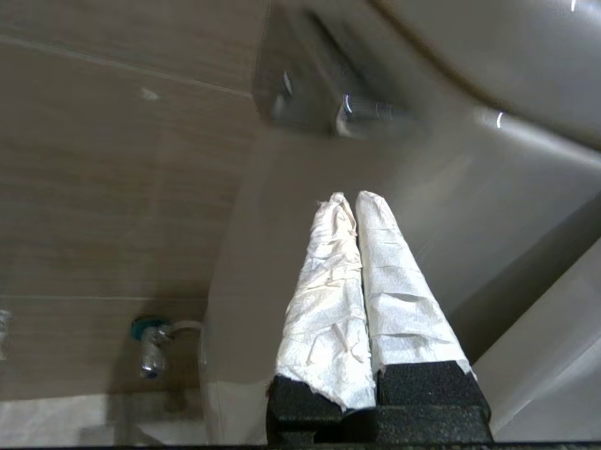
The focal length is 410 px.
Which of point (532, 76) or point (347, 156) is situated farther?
point (347, 156)

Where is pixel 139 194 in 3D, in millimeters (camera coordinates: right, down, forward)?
(-157, -30, 402)

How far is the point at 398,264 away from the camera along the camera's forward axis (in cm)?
9.4

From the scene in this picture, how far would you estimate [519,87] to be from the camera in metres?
0.10

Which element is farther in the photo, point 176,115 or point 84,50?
point 176,115

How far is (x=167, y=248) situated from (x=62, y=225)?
106 millimetres

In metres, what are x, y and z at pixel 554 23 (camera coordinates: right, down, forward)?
(0.056, -0.045, 0.088)

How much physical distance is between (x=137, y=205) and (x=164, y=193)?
0.03 metres

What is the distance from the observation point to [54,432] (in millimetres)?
613

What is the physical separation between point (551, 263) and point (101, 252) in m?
0.43

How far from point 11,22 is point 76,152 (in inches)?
4.23

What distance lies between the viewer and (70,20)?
283 mm

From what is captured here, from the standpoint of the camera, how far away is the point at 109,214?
0.41m

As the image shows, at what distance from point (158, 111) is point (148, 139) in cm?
3.0

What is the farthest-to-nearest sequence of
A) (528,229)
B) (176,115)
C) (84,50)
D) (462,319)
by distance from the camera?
(176,115), (84,50), (462,319), (528,229)

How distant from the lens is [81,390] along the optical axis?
64.2 centimetres

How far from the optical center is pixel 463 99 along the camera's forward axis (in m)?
0.11

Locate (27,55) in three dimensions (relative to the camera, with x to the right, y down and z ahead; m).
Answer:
(-0.193, -0.120, 0.292)

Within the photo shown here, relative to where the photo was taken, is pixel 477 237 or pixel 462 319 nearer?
pixel 477 237

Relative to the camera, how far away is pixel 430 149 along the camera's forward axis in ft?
0.38

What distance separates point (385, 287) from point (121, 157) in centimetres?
33.9

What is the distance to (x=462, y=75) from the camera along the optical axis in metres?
0.10

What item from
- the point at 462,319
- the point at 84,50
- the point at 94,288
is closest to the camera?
the point at 462,319
